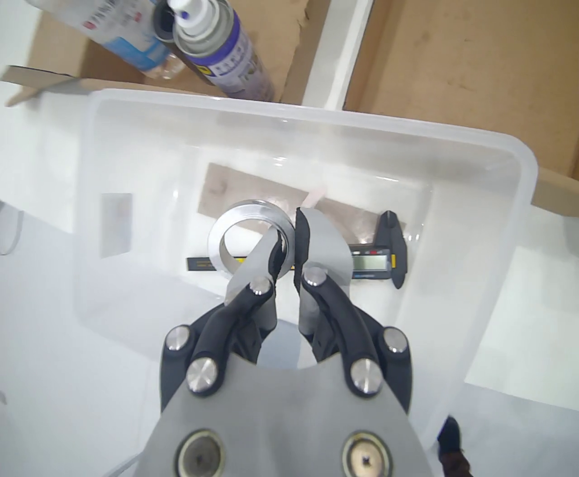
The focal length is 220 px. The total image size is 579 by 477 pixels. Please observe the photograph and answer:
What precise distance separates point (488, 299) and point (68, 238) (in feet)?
1.574

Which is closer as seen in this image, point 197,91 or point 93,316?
point 93,316

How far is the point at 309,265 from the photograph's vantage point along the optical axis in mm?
97

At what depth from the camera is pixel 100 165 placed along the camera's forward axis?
17.1cm

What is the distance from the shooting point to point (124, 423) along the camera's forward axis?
13.57 inches

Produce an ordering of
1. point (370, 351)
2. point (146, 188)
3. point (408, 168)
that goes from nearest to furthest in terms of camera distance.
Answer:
point (370, 351)
point (408, 168)
point (146, 188)

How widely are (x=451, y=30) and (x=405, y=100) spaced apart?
3.00 inches

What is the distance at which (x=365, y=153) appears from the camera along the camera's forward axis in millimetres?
161

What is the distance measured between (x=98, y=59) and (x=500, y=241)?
1.225 feet

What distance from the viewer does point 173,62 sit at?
0.217 m

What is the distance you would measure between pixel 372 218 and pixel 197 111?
173mm

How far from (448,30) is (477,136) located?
162 mm

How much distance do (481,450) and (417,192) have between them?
1423 millimetres

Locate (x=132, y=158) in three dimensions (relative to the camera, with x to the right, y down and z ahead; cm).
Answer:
(-15.2, -7.0, 20.4)

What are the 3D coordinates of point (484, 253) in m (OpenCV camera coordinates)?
(0.115, 0.014, 0.122)

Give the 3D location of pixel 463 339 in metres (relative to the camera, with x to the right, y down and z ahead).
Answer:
(0.103, 0.065, 0.122)

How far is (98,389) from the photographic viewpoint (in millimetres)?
344

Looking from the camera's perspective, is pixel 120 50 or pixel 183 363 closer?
pixel 183 363

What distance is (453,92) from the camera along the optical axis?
184mm

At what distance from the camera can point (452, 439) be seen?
854 mm

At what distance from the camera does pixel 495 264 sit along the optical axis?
11.1cm

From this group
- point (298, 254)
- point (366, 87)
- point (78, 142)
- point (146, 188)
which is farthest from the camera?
point (78, 142)

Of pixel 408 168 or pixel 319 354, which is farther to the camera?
pixel 408 168
